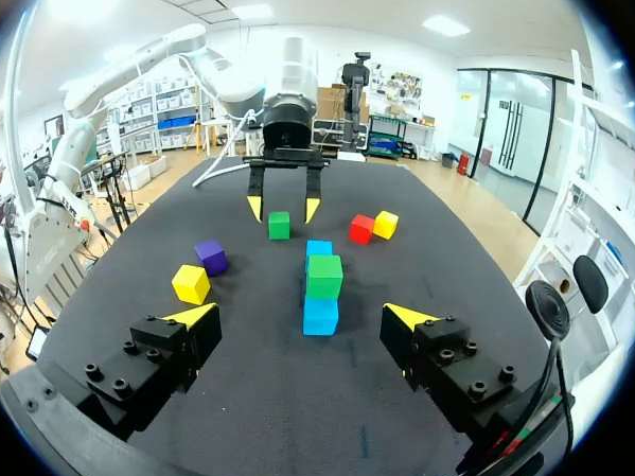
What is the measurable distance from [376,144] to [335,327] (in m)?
4.102

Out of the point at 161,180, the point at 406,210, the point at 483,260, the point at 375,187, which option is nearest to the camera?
the point at 483,260

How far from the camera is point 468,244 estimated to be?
352 mm

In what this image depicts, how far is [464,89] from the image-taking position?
3.078 metres

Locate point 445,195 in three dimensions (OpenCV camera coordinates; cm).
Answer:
(169.1, -53.7, 256.6)

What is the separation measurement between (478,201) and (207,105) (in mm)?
4907

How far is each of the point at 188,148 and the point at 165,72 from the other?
1.801m

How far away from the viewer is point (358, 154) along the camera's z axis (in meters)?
2.477

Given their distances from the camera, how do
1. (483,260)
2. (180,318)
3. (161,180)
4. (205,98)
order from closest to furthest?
(180,318)
(483,260)
(161,180)
(205,98)

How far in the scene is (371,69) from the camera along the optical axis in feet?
10.852

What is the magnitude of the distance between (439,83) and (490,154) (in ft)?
5.893

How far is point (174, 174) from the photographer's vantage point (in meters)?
2.556

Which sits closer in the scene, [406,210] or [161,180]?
[406,210]

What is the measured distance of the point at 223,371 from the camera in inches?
6.26

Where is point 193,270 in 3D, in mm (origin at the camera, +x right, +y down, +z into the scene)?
(-133, 37, 214)

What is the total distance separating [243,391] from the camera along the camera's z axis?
0.147 m

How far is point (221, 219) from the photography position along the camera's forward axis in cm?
35.6

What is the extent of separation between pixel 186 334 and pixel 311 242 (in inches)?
8.56

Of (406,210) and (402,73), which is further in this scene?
(402,73)

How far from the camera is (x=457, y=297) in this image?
0.248 metres

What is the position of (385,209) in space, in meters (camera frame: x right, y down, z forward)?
(0.135, -0.056, 0.431)

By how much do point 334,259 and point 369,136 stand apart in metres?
4.006

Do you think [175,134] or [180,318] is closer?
[180,318]
